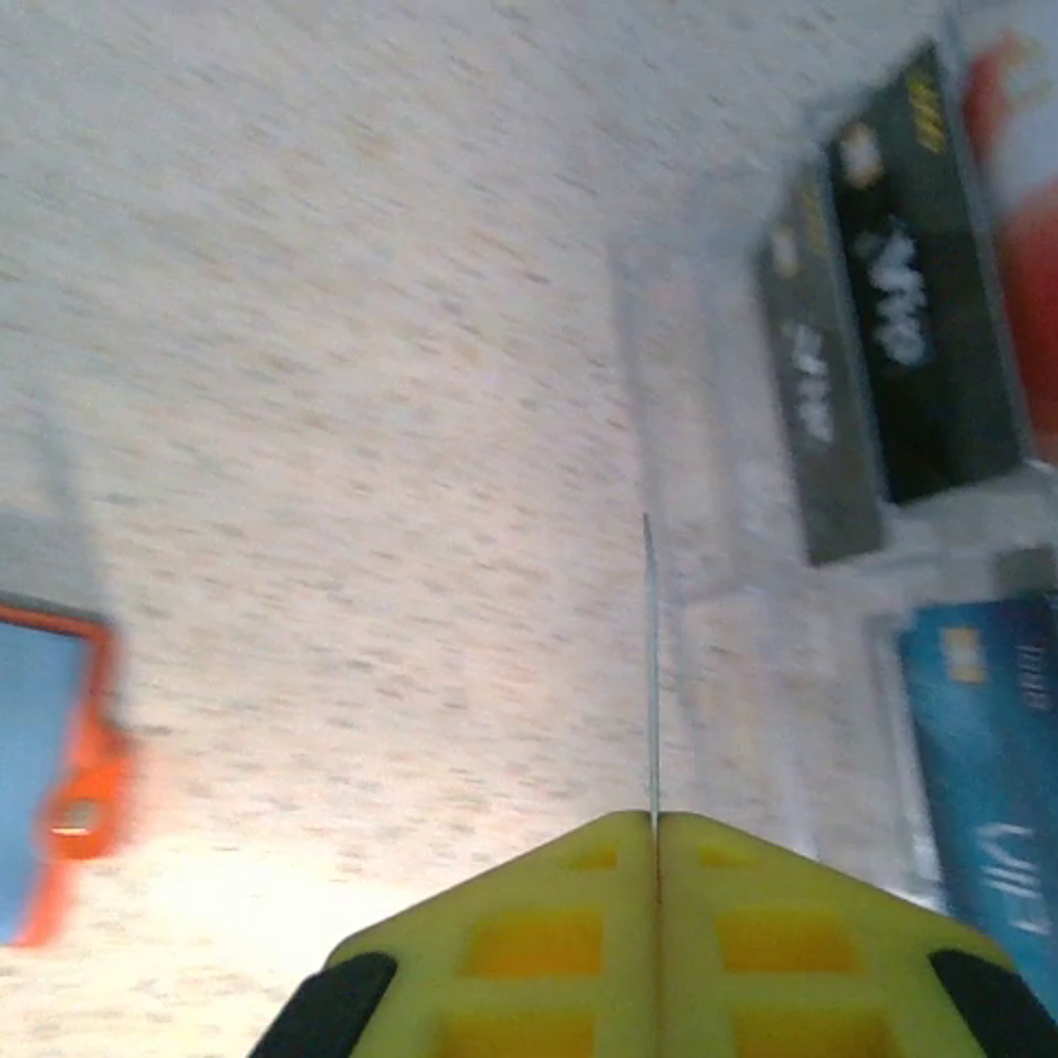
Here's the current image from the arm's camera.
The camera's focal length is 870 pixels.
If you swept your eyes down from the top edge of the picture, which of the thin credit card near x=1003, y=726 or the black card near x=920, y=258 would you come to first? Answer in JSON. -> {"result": "the black card"}
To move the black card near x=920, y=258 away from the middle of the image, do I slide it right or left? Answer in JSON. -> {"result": "right"}
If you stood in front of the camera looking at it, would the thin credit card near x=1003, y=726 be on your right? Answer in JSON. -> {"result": "no"}
